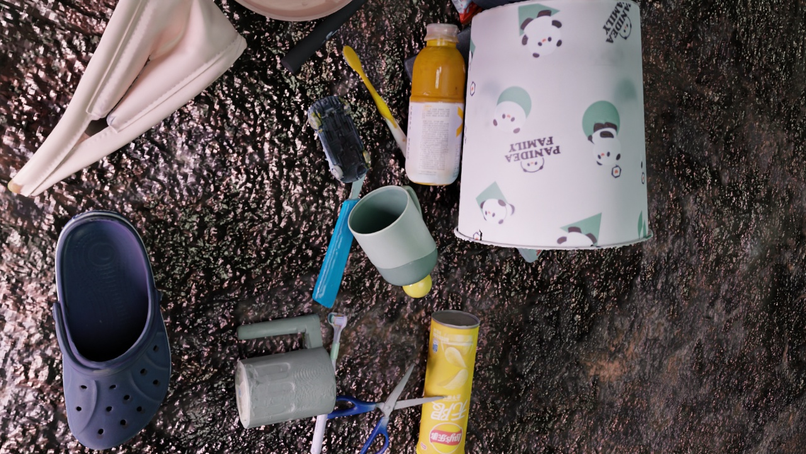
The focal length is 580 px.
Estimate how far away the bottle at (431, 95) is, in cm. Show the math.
Edge pixels: (442, 23), (430, 185)
True size parallel to the image plane ≈ 19.8 cm
Apparent size = √((442 - 430)² + (185 - 23)²) = 162 px
Distance from the camera = focal length · true size / apparent size = 580 · 19.8 / 162 = 70.9 cm
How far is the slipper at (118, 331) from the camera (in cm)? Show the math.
Edge pixels: (96, 211), (126, 441)
True size parallel to the image plane ≈ 23.6 cm
Apparent size = √((126 - 96)² + (441 - 211)²) = 232 px
Distance from the camera = focal length · true size / apparent size = 580 · 23.6 / 232 = 59.0 cm
